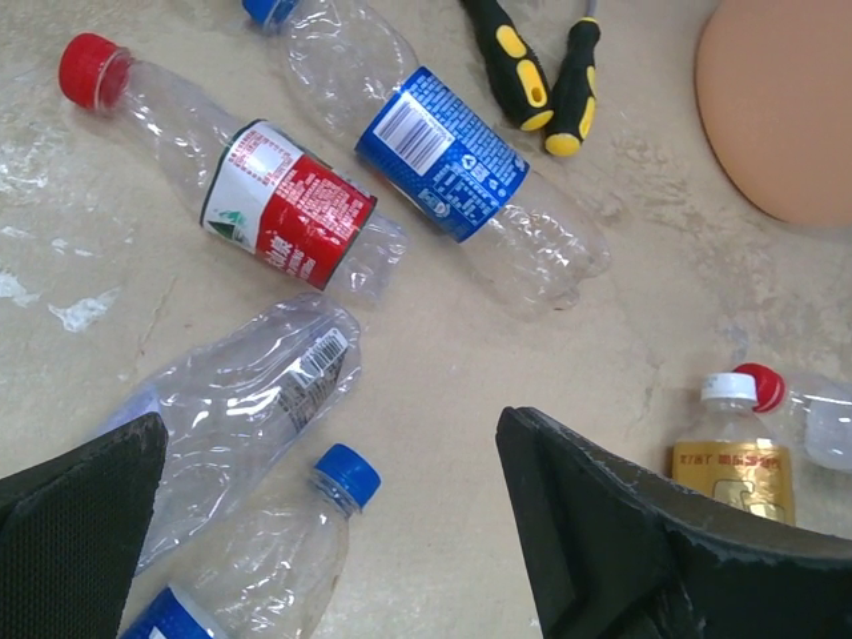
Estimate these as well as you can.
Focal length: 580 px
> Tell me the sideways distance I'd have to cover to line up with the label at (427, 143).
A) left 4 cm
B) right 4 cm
B
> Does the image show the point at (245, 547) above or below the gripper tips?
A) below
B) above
A
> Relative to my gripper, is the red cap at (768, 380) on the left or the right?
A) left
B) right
B
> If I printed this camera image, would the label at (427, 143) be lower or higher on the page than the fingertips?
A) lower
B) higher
B
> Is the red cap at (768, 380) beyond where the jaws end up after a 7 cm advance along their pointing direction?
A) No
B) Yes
B
